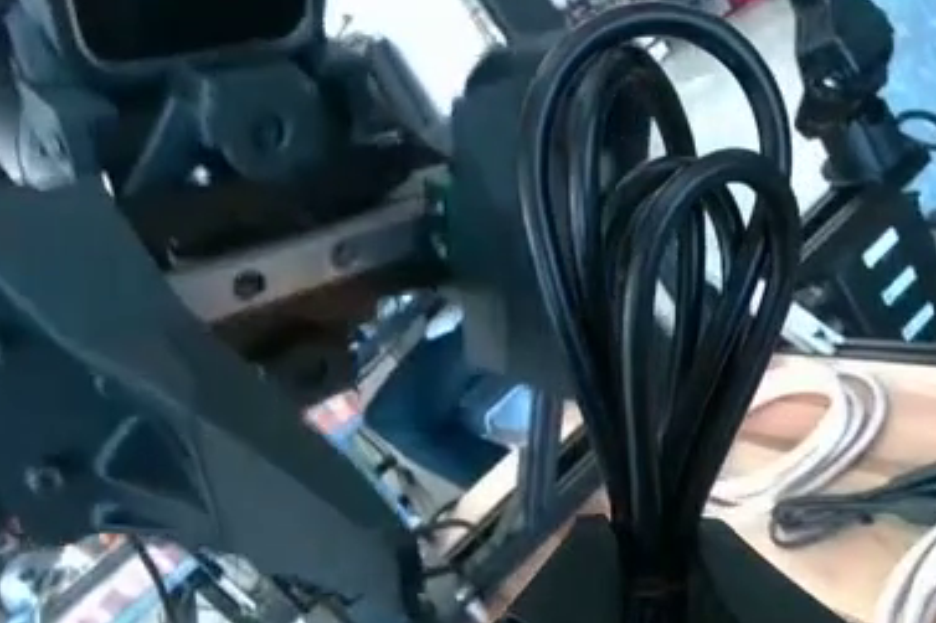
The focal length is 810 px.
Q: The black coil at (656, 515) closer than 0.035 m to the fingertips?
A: Yes.
